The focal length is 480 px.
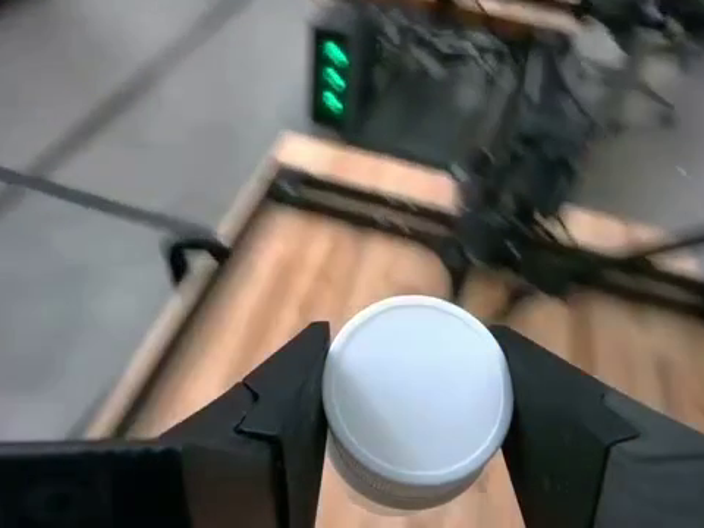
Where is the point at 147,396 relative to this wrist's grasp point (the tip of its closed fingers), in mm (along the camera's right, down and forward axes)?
(-256, 136, 458)

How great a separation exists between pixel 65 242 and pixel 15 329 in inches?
14.76

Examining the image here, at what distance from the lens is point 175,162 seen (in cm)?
212.4

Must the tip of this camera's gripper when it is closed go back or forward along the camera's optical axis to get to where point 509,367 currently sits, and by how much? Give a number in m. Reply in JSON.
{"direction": "back", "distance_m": 0.020}

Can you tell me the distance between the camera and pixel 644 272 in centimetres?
74.3

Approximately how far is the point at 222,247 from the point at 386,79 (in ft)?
6.727

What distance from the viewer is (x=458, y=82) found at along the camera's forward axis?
256.5cm

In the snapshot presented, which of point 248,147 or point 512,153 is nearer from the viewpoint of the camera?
point 512,153

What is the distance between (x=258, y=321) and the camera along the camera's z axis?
653 millimetres

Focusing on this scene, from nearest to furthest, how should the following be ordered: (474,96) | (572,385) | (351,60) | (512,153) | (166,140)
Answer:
1. (572,385)
2. (512,153)
3. (351,60)
4. (166,140)
5. (474,96)

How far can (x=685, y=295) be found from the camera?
0.719 metres

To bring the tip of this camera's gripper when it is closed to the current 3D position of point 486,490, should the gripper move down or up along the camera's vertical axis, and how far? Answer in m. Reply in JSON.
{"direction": "down", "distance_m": 0.239}

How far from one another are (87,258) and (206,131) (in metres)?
0.858

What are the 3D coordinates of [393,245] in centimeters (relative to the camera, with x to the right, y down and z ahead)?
(6.8, -3.0, 76.6)

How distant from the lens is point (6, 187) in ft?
6.357

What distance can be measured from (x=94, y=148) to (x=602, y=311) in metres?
2.161

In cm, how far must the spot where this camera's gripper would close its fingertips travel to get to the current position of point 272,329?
55.7

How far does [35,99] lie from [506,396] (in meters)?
2.839

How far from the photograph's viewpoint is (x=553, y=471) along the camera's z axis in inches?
2.91

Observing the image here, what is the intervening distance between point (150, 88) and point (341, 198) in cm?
211.2

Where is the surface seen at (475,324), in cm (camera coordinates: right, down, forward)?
(2.5, 1.2, 9.3)

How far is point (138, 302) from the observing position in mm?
1641

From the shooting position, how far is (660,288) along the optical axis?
2.384ft

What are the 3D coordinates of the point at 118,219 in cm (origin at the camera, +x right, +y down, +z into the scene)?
(-90.8, -17.4, 188.1)

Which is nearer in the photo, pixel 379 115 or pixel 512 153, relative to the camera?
pixel 512 153

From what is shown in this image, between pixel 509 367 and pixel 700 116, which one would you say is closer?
pixel 509 367

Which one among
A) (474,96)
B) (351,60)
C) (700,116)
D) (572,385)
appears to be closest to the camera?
(572,385)
